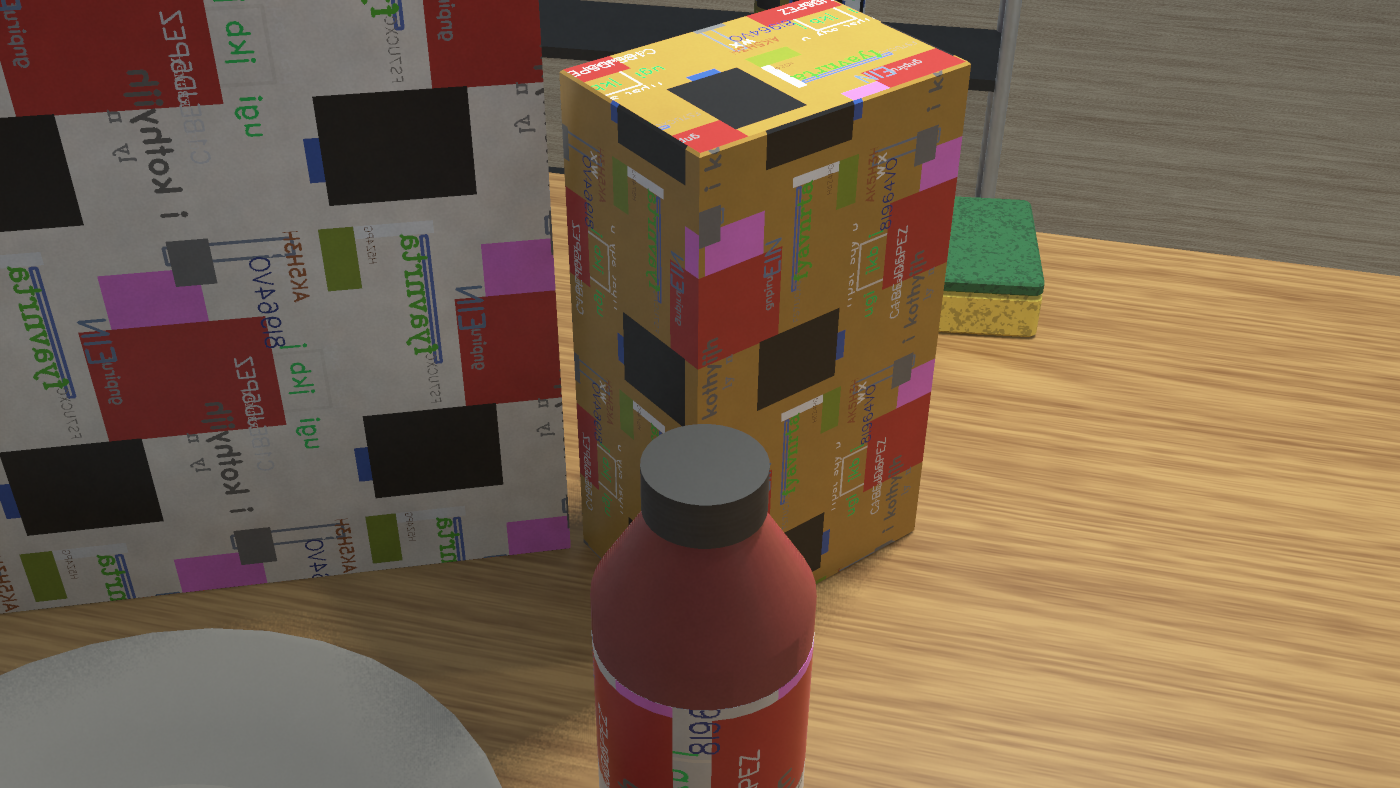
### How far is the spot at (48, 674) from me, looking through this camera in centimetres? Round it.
44 centimeters.

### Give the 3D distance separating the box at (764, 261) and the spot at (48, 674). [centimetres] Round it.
24 centimeters.

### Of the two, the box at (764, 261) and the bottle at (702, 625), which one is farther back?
The box.

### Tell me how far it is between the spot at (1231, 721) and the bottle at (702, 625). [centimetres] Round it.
20 centimeters.

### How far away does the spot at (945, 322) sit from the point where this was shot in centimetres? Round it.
62 centimeters.

